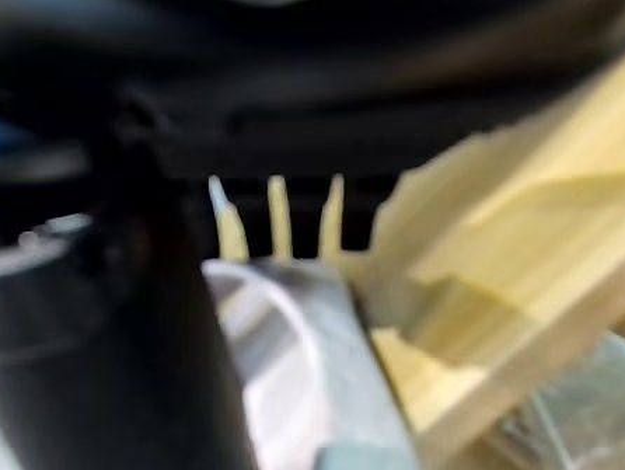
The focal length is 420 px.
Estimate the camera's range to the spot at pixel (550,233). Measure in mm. 113 mm
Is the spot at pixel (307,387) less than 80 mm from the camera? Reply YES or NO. NO
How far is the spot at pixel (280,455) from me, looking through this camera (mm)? 130 mm
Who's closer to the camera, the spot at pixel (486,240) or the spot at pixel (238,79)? the spot at pixel (238,79)
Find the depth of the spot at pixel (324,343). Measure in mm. 124 mm
